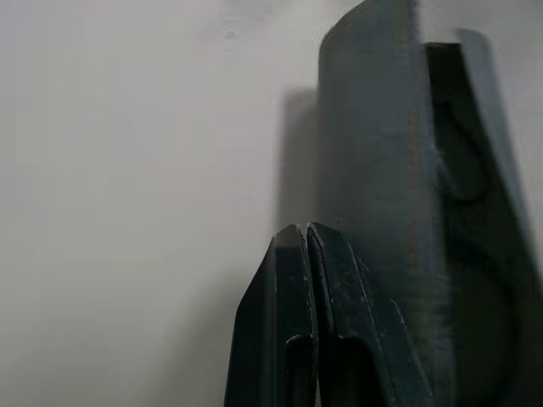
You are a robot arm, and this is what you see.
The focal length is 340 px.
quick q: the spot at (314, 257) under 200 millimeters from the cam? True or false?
true

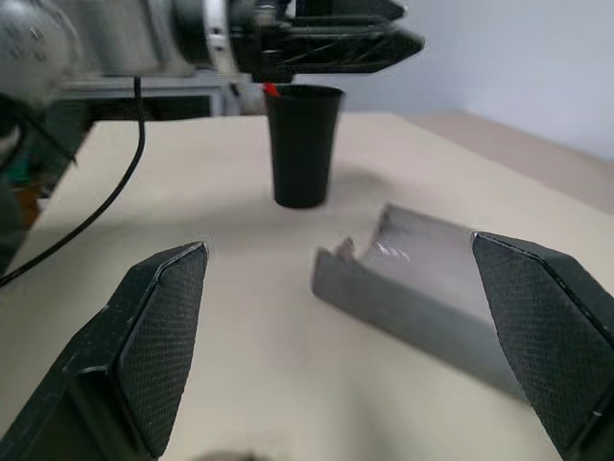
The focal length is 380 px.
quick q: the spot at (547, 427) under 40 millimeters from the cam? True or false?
false

